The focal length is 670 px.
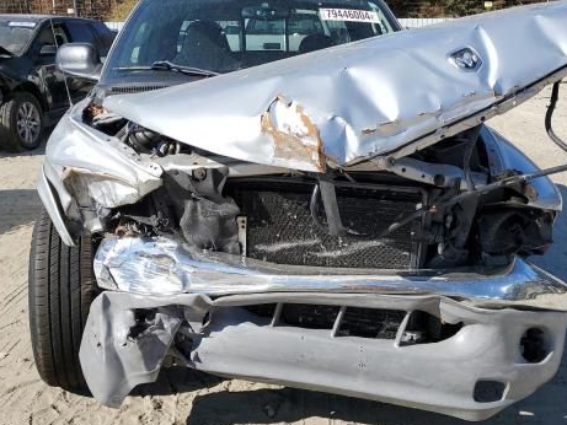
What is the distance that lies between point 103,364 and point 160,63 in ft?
6.02

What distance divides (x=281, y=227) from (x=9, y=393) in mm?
1598

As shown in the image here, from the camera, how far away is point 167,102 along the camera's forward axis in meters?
2.52

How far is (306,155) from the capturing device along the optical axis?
2.14m

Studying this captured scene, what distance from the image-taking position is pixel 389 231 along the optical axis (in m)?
2.48

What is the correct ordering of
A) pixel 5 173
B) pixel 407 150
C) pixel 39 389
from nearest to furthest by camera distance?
1. pixel 407 150
2. pixel 39 389
3. pixel 5 173

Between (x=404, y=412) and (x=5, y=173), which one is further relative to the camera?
(x=5, y=173)

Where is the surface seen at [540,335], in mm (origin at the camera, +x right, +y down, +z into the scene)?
(934, 450, 2404)

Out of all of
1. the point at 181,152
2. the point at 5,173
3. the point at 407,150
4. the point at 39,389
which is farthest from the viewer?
the point at 5,173

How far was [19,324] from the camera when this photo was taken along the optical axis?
155 inches

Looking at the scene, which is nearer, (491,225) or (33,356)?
(491,225)

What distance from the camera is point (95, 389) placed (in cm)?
257

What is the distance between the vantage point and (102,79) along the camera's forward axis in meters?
3.71

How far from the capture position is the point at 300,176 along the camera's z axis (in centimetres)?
250

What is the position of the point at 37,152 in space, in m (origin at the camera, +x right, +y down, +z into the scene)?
(-3.16, -0.77, 8.87)

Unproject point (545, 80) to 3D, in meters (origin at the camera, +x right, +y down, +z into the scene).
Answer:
(0.91, -0.46, 2.28)

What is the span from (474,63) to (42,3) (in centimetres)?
4751

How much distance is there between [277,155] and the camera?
7.18ft

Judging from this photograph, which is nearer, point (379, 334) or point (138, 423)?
point (379, 334)

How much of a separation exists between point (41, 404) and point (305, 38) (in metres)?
2.49

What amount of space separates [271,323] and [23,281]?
106 inches

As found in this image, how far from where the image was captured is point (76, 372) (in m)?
3.10

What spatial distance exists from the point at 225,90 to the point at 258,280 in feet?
2.32
